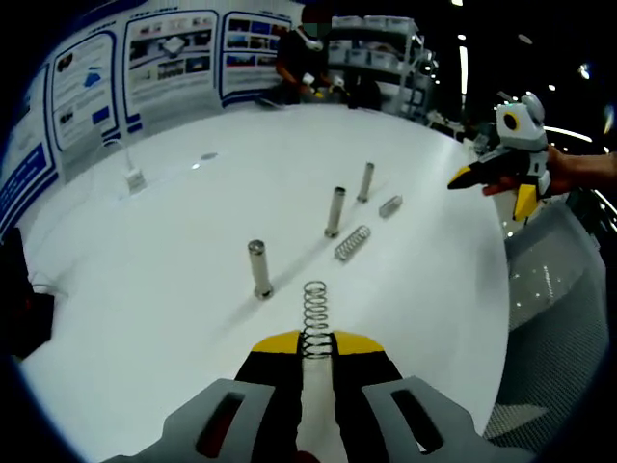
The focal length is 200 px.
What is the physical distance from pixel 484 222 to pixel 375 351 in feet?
1.284

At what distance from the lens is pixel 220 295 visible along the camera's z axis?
162 mm

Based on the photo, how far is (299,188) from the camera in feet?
0.987

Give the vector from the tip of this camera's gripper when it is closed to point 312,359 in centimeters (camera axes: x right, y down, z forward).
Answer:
(-0.3, 3.2, 1.6)

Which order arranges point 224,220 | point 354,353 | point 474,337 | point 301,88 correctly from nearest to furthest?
point 354,353 → point 474,337 → point 224,220 → point 301,88

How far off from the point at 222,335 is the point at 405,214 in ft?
0.901

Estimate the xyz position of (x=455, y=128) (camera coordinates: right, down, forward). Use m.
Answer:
(3.748, -2.802, 3.807)

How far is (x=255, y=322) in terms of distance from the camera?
14.9 centimetres

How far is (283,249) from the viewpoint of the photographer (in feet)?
0.685

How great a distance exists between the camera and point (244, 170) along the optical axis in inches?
13.26

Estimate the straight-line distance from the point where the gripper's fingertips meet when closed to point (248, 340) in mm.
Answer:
60

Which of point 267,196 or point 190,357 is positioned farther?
point 267,196

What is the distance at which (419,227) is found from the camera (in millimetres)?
260

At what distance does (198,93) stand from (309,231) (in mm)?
987

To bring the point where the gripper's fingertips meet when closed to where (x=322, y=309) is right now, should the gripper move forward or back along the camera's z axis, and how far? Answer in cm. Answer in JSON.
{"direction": "forward", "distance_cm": 4.8}

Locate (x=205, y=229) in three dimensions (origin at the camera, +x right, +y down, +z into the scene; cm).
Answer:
(-12.6, -0.9, 22.1)

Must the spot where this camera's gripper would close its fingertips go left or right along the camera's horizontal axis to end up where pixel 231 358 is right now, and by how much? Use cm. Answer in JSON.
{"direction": "left", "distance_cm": 6.3}

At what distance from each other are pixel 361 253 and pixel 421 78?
348.0 cm

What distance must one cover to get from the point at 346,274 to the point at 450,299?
4.72 inches

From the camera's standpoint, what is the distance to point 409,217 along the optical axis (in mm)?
274

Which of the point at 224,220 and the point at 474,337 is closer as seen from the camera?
the point at 474,337

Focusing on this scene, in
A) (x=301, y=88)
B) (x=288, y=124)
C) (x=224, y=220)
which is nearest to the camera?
(x=224, y=220)

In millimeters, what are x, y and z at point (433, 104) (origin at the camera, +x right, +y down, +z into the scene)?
(3197, -3458, 3845)

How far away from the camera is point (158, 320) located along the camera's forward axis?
0.431ft

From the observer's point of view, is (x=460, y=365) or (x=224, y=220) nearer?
(x=460, y=365)

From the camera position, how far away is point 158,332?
124mm

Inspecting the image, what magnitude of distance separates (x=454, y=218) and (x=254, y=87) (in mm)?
2474
